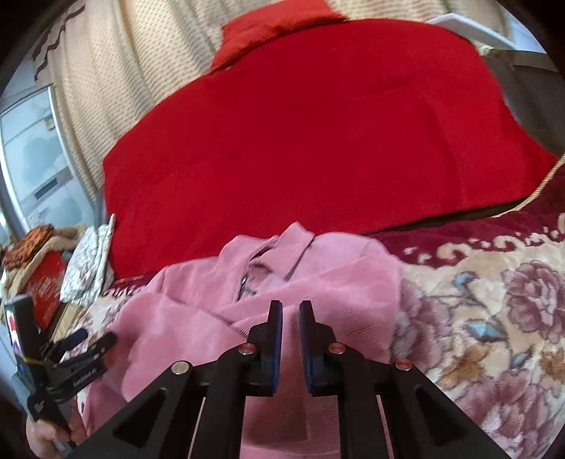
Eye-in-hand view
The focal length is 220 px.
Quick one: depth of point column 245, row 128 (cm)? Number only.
41.3

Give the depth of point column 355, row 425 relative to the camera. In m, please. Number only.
0.042

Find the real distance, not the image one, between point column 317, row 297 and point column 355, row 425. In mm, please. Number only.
146

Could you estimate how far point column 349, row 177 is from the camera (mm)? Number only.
351

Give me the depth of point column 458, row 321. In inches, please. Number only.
6.0

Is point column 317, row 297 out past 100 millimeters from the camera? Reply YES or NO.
YES

